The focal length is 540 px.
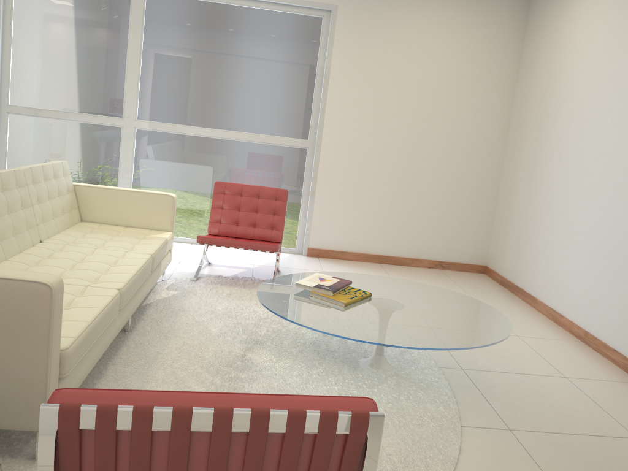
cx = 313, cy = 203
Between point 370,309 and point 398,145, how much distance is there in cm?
312

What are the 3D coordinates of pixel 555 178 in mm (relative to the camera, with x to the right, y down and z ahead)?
(2200, -224, 4937)

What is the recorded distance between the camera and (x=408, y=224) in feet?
20.0

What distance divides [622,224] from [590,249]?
0.42 m

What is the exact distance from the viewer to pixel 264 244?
4554mm

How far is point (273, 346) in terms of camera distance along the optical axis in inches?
135

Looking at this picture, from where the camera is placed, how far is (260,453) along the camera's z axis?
1157mm

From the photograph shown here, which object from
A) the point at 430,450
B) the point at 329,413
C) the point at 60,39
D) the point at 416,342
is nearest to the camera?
the point at 329,413

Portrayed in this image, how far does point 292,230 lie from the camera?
6.05 metres

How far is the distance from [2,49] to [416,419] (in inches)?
210

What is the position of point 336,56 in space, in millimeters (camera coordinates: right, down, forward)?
(237, -1555, 5754)

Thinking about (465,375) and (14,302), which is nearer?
(14,302)

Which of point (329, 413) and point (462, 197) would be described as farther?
point (462, 197)

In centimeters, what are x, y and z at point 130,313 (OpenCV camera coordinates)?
(-108, 65, 320)

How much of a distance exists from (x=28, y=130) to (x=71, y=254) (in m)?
2.92

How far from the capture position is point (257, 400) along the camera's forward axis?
1.15 meters

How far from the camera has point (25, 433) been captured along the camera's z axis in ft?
7.41

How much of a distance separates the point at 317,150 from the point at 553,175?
2.36m

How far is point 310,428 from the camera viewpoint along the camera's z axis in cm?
115

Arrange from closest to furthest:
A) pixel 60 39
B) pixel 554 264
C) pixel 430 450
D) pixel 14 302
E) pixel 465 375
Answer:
pixel 14 302 < pixel 430 450 < pixel 465 375 < pixel 554 264 < pixel 60 39

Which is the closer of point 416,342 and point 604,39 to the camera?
point 416,342

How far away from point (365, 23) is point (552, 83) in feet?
6.47

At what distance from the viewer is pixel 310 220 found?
5.98 metres
